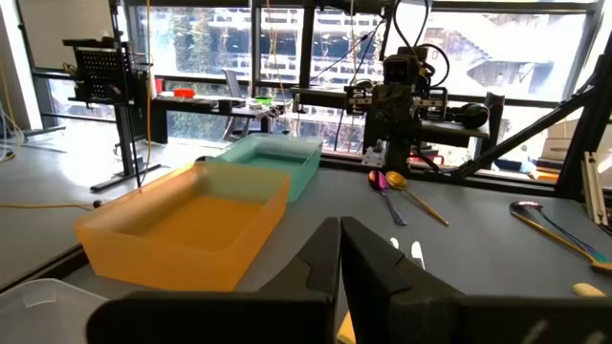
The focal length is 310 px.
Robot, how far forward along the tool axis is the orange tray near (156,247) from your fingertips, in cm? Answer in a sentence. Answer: The remaining forward travel before the fingers are even with the orange tray near (156,247) is 17.3 centimeters.
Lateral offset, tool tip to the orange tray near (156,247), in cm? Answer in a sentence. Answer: The lateral move that lines the hand up with the orange tray near (156,247) is 16.6 centimeters left.
